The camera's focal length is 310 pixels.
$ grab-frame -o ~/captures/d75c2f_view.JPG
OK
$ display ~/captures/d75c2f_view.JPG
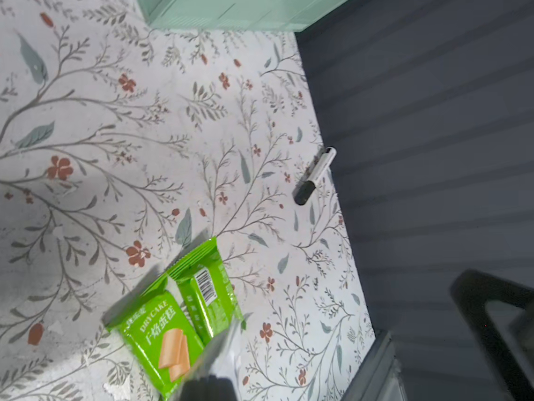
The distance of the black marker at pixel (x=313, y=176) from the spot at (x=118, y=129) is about 280 millimetres.
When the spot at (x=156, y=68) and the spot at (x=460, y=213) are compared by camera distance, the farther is the spot at (x=460, y=213).
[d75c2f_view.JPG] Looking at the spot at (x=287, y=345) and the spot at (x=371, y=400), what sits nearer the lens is the spot at (x=287, y=345).
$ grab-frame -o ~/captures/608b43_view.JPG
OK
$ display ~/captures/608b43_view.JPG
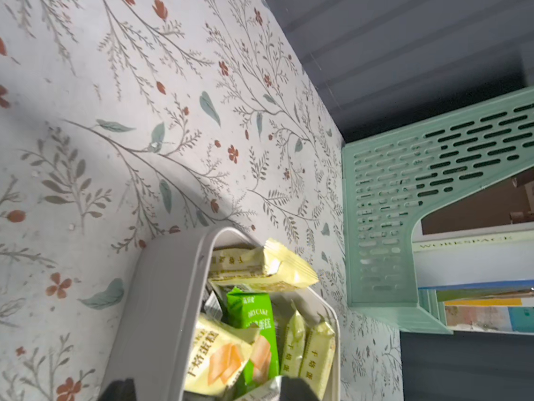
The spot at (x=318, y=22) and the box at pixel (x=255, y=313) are 406 millimetres apart.
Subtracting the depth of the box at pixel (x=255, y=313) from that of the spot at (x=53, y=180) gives -93 millimetres.
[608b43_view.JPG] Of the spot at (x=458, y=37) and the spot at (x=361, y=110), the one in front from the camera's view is the spot at (x=458, y=37).
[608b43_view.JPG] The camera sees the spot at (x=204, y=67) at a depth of 288 millimetres.
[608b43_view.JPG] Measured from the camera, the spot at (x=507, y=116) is 484 millimetres away.
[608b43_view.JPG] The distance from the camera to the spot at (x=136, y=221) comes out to 192 millimetres.
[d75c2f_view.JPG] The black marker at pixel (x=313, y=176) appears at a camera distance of 444 millimetres.
